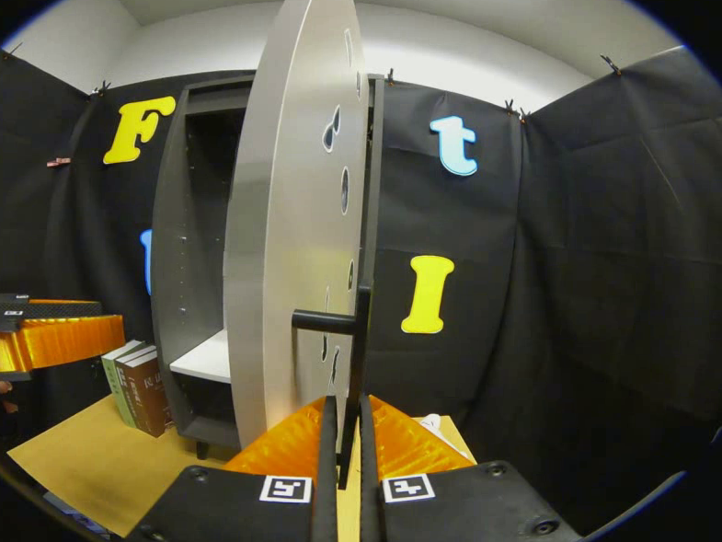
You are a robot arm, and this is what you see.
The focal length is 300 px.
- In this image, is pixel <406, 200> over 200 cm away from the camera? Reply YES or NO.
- NO
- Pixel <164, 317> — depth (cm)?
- 46.6 cm
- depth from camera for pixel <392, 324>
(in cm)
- 98.0 cm
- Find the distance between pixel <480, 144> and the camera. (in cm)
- 97.9 cm
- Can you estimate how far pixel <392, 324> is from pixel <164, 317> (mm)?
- 713 mm
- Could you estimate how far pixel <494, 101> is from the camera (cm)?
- 100.9 cm
